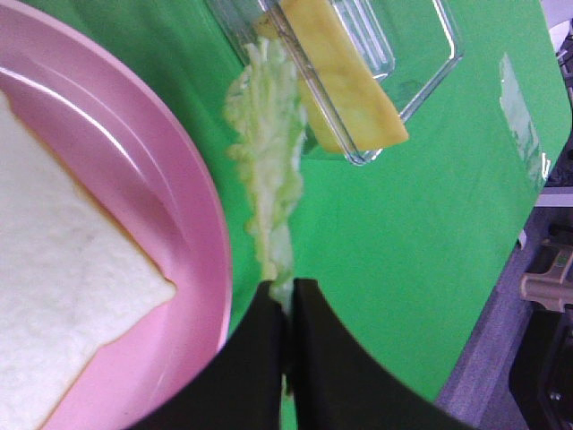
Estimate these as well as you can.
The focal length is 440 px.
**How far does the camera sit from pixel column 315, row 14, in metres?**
0.186 m

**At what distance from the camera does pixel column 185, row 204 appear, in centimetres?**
20.0 cm

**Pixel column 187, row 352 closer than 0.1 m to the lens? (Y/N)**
N

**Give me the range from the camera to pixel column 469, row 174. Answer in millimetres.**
389 mm

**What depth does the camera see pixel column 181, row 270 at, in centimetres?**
20.4 cm

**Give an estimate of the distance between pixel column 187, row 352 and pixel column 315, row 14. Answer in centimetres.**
15.6 cm

